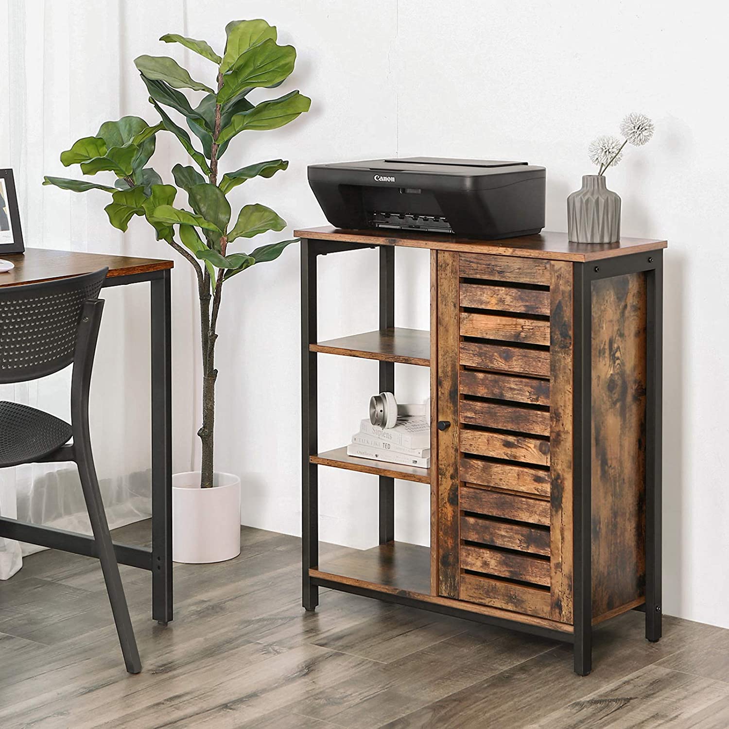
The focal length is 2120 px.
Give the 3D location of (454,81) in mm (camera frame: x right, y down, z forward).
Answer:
(261, -821, 6147)

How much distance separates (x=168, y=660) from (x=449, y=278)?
1179 mm

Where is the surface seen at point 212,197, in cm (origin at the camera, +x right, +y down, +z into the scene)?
(-45, -49, 625)

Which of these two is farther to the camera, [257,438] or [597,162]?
[257,438]

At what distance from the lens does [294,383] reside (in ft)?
23.2

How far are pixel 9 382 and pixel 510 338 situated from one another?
123cm

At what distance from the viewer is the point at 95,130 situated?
6987 mm

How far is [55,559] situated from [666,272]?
2242mm

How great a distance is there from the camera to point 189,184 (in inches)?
252

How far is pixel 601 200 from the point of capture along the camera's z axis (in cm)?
514

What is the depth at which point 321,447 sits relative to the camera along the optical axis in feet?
22.8

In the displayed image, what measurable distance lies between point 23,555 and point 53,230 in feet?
3.44

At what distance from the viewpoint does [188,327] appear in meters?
7.51

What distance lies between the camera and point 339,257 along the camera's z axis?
677cm

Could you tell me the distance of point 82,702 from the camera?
484 cm

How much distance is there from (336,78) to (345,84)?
0.16 ft

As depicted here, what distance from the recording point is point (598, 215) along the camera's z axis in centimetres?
514

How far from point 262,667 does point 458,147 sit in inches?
69.9

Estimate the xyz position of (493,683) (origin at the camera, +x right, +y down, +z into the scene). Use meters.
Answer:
(0.30, 0.75, 4.99)

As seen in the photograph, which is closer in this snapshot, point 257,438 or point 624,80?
point 624,80
